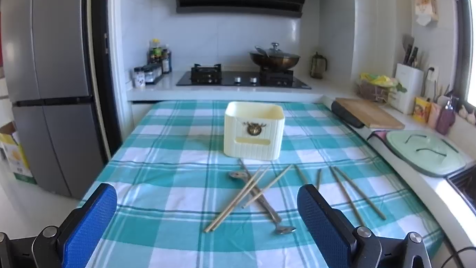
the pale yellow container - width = 16 cm
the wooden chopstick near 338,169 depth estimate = 51 cm
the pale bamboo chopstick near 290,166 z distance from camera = 54 cm
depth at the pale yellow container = 55 cm
